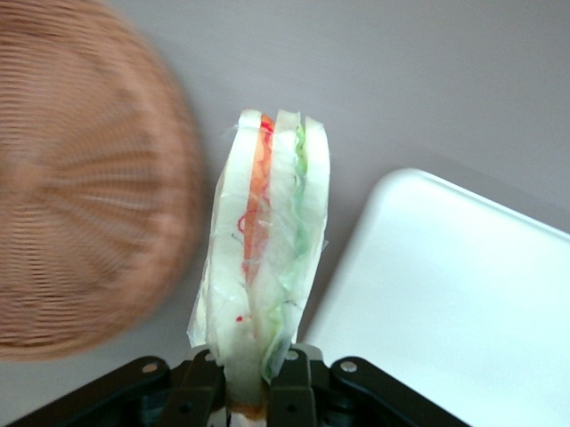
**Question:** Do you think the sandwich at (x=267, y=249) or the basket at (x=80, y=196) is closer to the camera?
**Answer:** Closer: the sandwich

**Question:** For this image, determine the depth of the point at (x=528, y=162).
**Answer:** About 296 millimeters from the camera.

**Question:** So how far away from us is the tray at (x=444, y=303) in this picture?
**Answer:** I'd estimate 319 millimeters.

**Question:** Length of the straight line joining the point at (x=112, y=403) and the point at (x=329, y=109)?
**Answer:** The distance is about 251 millimeters.

